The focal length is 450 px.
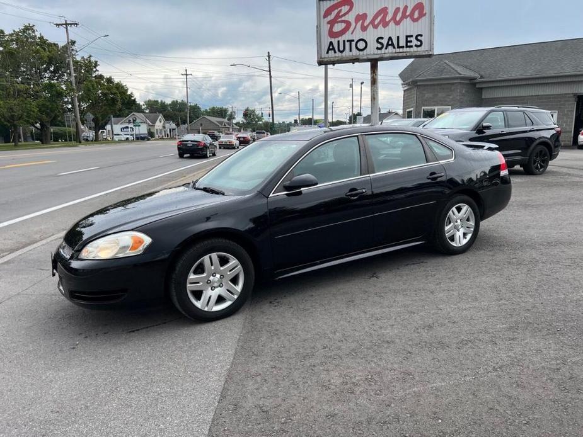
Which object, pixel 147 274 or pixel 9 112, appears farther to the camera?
pixel 9 112

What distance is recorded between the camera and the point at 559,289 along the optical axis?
4.16 m

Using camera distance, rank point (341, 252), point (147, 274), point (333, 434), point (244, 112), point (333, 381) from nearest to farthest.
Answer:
point (333, 434) < point (333, 381) < point (147, 274) < point (341, 252) < point (244, 112)

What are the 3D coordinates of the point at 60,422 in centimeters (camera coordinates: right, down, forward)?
(-129, 114, 253)

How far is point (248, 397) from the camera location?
2723 mm

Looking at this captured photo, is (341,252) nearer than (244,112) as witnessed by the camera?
Yes

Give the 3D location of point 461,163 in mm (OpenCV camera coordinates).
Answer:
(1990, -645, 5305)

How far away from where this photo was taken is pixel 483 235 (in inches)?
241

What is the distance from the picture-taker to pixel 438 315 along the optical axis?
3734mm

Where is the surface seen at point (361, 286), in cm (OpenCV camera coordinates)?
(69, 67, 445)

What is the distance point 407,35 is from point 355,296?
13.2 meters

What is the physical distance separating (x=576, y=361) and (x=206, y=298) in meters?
2.67

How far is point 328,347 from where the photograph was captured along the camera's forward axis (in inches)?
129

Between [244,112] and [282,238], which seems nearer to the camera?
[282,238]

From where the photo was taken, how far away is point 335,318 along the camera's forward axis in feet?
12.3

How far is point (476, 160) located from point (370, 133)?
4.98 feet

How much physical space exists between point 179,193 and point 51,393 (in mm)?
2211

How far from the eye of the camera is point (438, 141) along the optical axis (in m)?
5.29

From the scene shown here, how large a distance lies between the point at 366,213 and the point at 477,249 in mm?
1872

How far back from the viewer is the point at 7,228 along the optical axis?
293 inches

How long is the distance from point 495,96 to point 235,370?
2823cm

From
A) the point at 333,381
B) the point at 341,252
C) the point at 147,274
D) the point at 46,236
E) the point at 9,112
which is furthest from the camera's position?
the point at 9,112

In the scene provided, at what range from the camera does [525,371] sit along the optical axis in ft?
9.44
